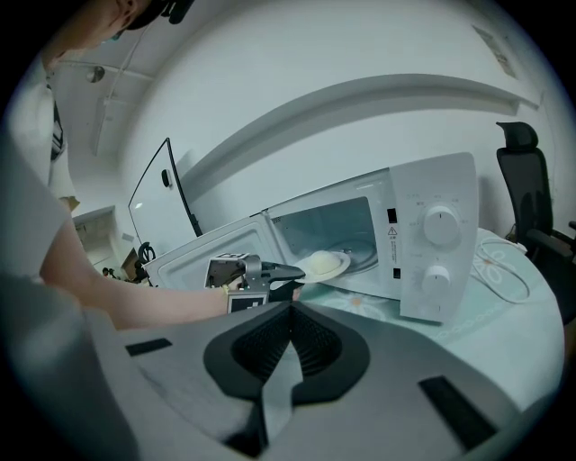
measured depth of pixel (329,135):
0.664 metres
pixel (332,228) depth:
0.558 metres
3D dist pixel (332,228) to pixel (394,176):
0.437 metres
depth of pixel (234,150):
0.841 metres
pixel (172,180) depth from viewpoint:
0.692 metres
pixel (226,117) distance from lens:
0.636 metres
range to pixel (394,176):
0.128 metres
